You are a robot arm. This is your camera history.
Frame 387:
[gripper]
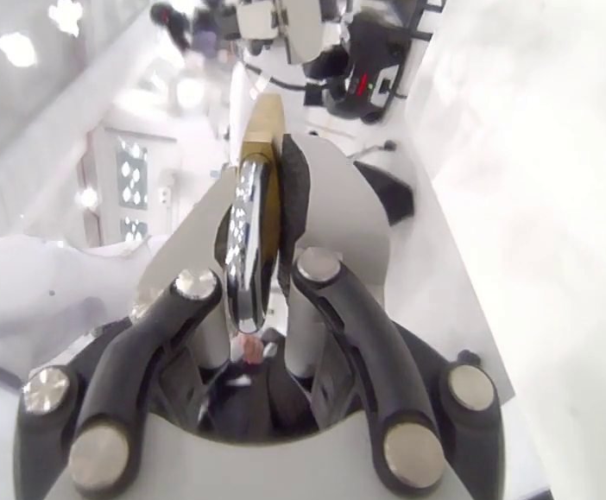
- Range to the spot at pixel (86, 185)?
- 510.0 centimetres.
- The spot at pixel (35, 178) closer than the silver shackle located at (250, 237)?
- Nope.
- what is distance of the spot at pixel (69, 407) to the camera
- 7.1 centimetres.
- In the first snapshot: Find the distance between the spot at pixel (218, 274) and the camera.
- 9.0 centimetres.
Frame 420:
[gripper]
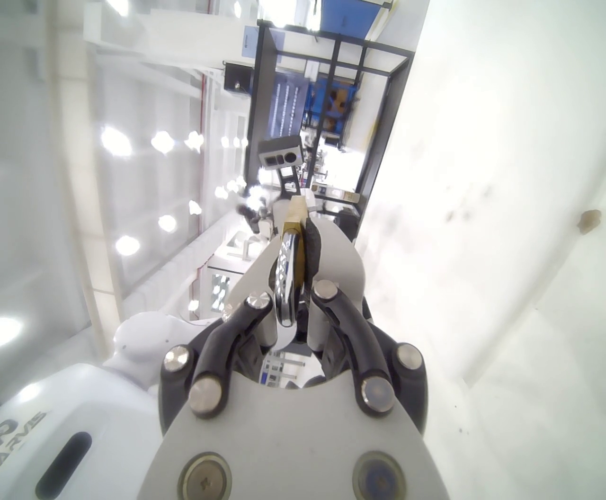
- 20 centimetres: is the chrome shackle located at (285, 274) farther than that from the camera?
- Nope.
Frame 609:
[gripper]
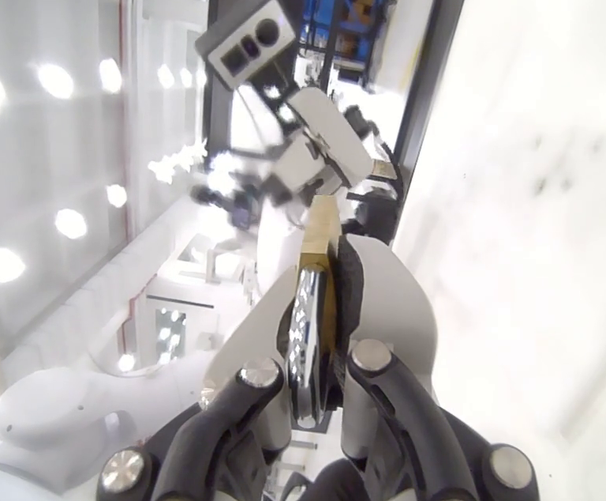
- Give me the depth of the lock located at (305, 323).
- 10.2 centimetres.
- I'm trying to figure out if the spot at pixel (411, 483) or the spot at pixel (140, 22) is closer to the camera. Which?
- The spot at pixel (411, 483).
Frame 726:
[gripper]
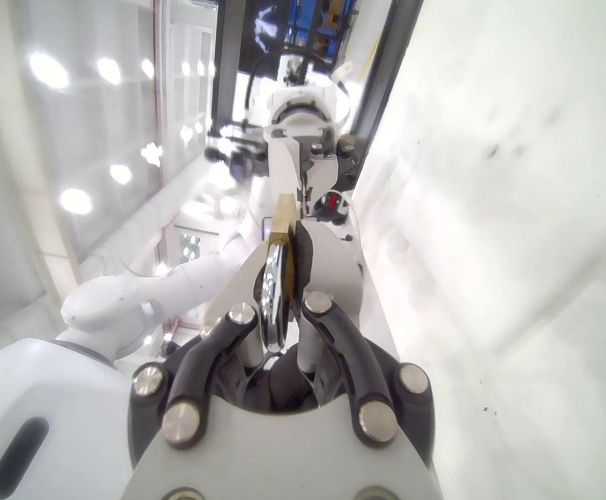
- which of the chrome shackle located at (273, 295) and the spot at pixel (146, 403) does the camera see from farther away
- The chrome shackle located at (273, 295).
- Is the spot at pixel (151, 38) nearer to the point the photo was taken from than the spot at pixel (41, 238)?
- Nope.
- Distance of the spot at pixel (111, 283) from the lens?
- 41.7 centimetres.
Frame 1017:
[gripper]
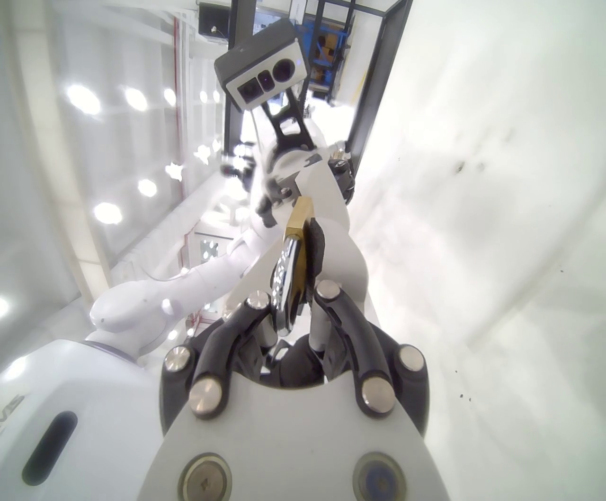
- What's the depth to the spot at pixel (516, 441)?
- 11.8 centimetres.
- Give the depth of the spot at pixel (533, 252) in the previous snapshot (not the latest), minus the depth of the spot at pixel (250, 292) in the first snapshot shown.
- 6.9 centimetres.
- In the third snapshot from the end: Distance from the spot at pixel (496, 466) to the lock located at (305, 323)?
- 5.5 centimetres.
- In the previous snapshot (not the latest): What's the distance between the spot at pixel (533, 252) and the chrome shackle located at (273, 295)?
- 17.0 centimetres.
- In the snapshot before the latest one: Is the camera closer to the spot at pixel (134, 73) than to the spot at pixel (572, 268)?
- Nope.
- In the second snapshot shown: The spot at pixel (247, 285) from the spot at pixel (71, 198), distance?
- 410.6 centimetres.
